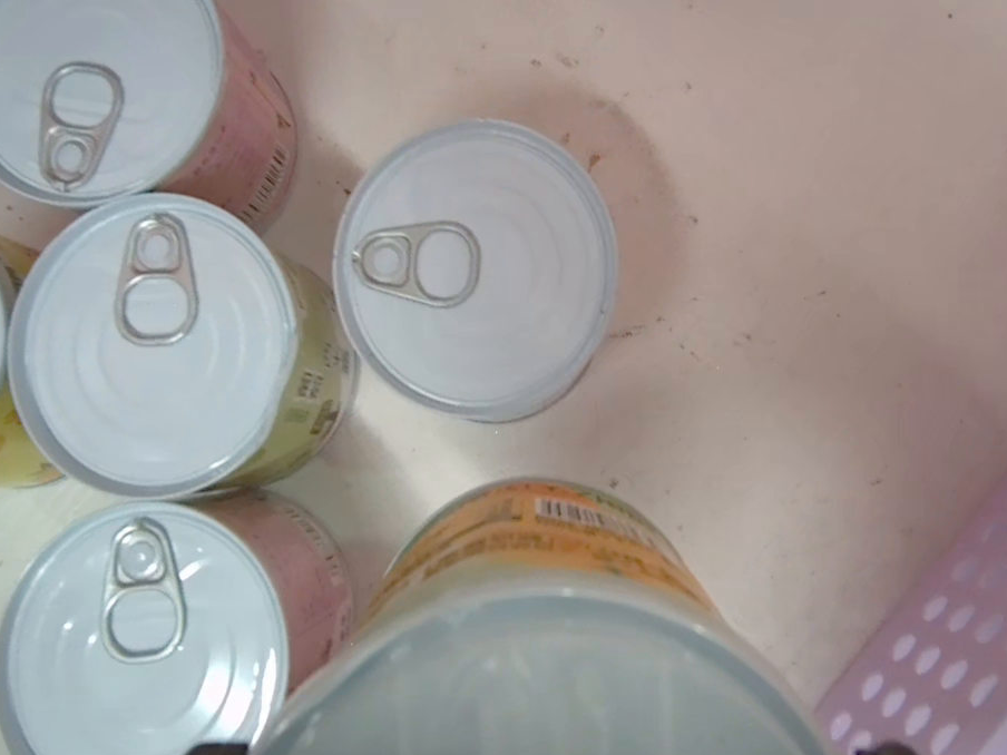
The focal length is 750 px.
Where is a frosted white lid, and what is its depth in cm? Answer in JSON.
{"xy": [478, 190], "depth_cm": 20.0}
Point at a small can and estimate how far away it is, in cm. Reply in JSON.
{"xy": [114, 89], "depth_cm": 20.2}
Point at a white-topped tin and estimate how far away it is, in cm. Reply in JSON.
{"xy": [181, 362], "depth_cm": 19.5}
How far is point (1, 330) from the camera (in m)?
0.194
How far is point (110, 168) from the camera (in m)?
0.200
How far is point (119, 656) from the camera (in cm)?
18.6
